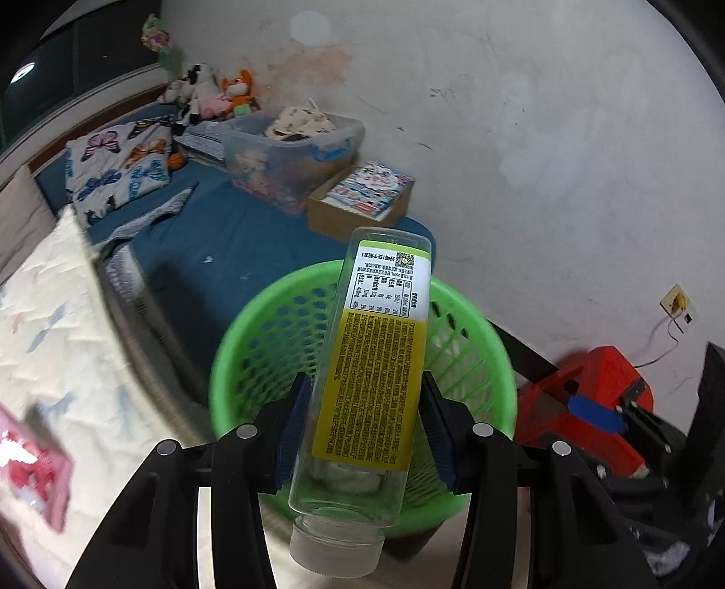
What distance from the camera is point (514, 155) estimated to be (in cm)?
54.6

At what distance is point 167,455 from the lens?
0.188ft

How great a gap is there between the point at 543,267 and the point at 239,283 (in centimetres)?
81.7

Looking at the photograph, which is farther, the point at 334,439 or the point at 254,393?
the point at 254,393

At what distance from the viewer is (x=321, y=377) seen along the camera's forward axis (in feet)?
0.34

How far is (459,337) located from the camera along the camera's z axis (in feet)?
0.97

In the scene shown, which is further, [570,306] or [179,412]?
[570,306]

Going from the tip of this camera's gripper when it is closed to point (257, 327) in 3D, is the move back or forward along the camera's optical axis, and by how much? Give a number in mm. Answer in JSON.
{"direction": "forward", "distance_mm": 123}

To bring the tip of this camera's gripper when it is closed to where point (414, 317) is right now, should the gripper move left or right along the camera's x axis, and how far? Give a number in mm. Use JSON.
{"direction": "right", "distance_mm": 21}

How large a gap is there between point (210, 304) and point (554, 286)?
926 mm

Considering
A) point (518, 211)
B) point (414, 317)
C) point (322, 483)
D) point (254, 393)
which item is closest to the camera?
point (322, 483)

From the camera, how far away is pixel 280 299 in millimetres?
270

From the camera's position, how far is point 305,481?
0.09 m

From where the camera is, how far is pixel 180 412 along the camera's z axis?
0.17 metres

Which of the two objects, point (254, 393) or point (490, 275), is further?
point (490, 275)

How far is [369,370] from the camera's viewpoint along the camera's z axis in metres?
0.10

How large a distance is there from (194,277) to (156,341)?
7.58 inches

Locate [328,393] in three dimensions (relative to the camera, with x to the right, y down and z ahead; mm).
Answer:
(-12, 31, 97)

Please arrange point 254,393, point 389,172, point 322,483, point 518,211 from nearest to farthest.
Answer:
point 322,483, point 254,393, point 518,211, point 389,172

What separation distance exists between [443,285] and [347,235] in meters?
0.46

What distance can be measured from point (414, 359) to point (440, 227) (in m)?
0.80

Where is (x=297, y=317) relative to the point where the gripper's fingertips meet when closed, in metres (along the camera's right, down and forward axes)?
(-0.071, -0.025, 0.173)

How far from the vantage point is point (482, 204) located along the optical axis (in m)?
0.69

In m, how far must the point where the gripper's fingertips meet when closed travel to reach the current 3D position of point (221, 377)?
0.14

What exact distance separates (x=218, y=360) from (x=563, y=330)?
0.94 meters

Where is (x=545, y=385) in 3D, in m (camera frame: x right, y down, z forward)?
(0.600, 0.252, 0.745)

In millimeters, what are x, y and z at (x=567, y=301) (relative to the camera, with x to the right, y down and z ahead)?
(623, -19, 678)
